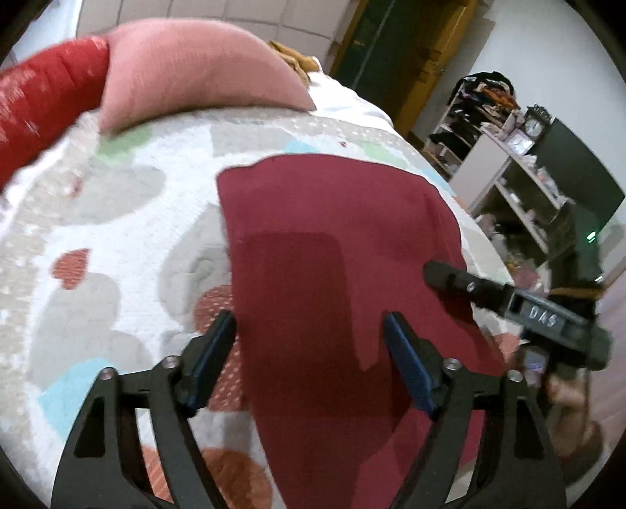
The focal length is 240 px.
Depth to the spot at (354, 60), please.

214.6 centimetres.

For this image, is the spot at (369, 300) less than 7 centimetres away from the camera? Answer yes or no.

No.

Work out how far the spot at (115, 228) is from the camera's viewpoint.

16.1 centimetres.

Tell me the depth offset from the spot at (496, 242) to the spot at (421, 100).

67.8 centimetres.

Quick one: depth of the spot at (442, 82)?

162.0 centimetres.

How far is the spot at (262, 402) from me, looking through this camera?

11.3 centimetres.

